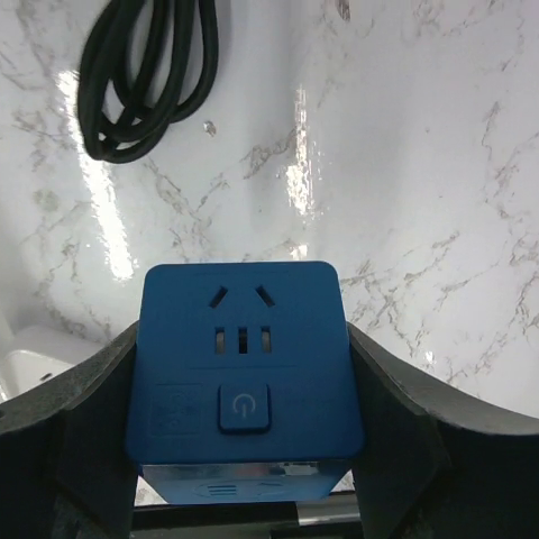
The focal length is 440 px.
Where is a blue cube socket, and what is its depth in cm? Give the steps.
Position in the image: (244, 414)
Edge pixels: (132, 385), (353, 380)
Apparent size = √((353 − 132)² + (385 − 380)²) = 221 px
Actual size ≈ 5.6 cm
Distance from the camera = focal length × actual size / apparent size = 440 × 5.6 / 221 = 11.1 cm
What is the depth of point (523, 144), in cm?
22.6
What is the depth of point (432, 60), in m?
0.20
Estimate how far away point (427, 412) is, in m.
0.07
